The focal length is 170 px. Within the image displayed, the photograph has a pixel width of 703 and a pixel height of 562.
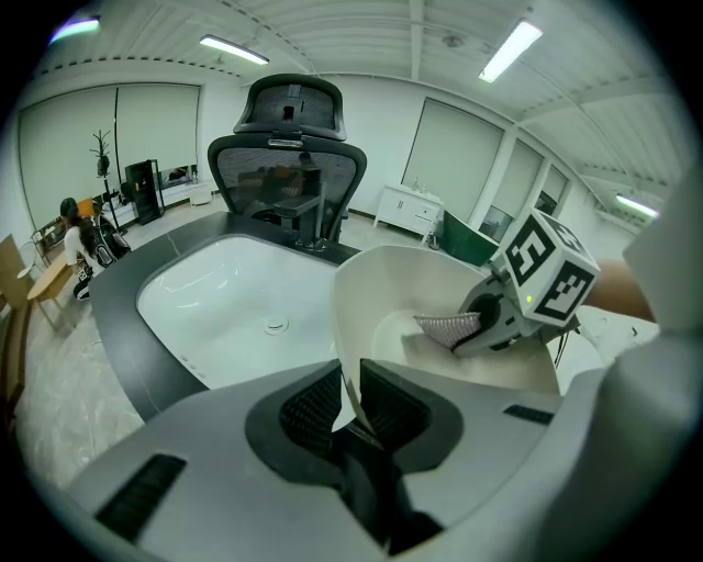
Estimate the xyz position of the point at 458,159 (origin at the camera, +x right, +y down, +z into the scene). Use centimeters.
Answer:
(201.0, -225.0, 236.4)

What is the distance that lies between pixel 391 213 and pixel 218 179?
9.052 ft

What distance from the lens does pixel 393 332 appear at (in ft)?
0.719

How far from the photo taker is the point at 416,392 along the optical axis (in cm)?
6.4

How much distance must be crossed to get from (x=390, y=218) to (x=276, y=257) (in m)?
2.801

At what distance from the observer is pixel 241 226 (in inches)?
16.44

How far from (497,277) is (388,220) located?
2932mm

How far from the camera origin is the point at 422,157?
8.303 feet

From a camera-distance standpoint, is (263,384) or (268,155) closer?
(263,384)

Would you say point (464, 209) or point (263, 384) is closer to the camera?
point (263, 384)

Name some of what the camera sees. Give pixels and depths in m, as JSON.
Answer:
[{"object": "scrubber", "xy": [448, 326], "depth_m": 0.186}]

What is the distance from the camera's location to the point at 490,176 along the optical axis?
2.286 meters

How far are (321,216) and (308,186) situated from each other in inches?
3.20

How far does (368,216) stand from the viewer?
329.4cm

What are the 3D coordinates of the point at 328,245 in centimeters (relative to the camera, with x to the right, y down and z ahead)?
(-5.5, -8.7, 40.7)

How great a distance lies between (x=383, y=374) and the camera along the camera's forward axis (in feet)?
0.276

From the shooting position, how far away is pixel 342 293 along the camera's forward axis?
0.167 m

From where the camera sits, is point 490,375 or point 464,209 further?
point 464,209
